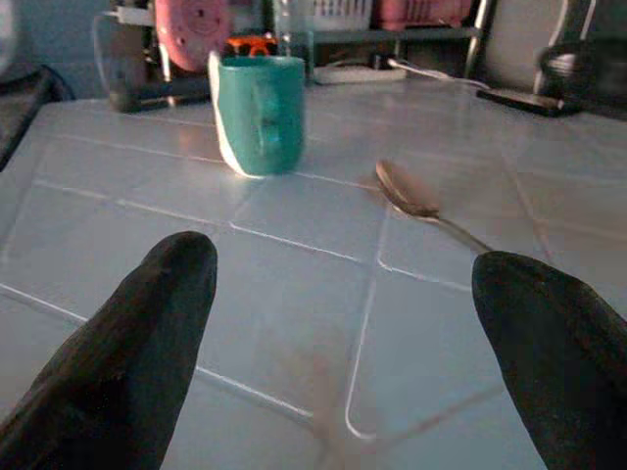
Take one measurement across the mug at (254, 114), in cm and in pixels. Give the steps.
True span ≈ 7.1 cm
Endpoints: (215, 114), (303, 114)
Span in pixels = 303 - 215 = 88 px
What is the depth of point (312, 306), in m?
0.207
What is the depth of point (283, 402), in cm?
16.0
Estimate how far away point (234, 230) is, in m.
0.272
